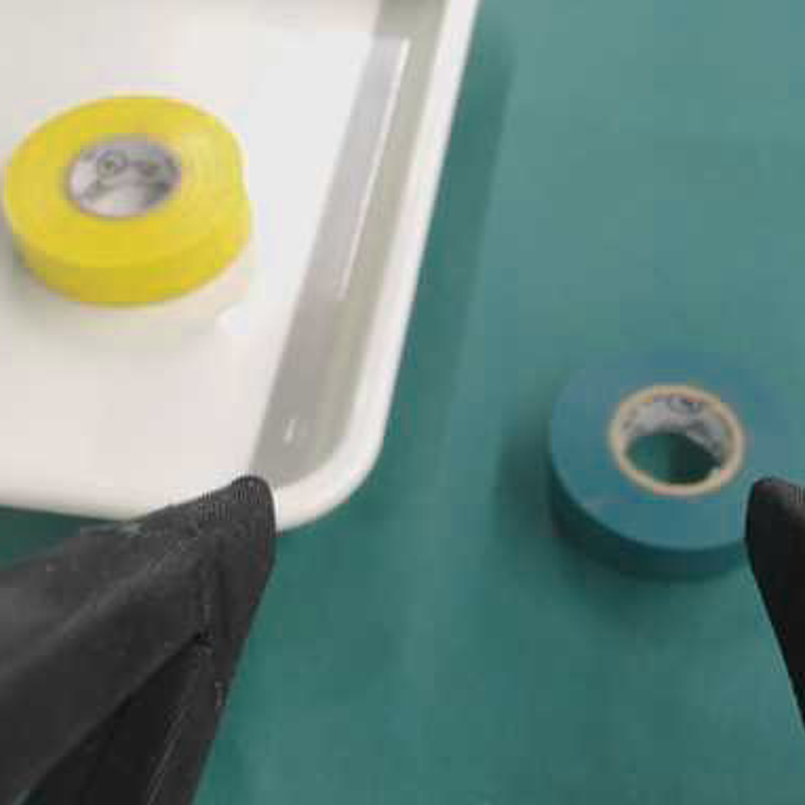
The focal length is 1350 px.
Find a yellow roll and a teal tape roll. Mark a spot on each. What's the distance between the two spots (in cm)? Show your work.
Yellow roll: pixel (127, 211), depth ~ 41.9 cm
Teal tape roll: pixel (648, 523), depth ~ 36.2 cm
Difference across the image ~ 18.2 cm
Depth difference = 41.9 - 36.2 = 5.7 cm
Straight-line distance = sqrt(difference across the image**2 + depth difference**2) = sqrt(18.2**2 + 5.7**2) = 19.1 cm
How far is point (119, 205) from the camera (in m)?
0.421
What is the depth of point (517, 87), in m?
0.488
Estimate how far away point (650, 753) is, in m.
0.342
